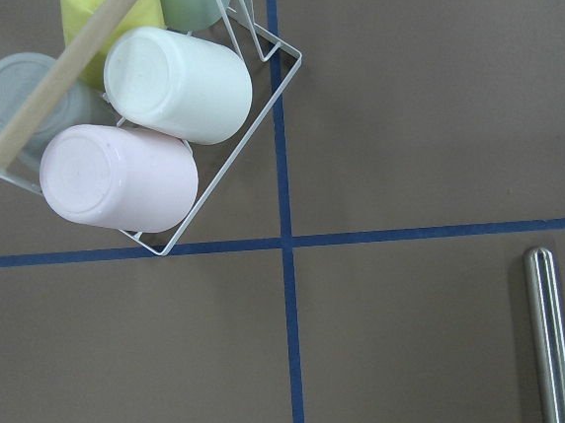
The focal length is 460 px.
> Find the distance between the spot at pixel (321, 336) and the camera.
Around 402 mm
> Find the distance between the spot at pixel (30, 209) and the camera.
Around 425 mm
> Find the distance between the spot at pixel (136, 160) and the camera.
Around 273 mm
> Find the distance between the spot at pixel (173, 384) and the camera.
Around 397 mm
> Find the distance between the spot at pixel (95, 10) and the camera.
Around 265 mm
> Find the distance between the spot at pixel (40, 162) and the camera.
Around 272 mm
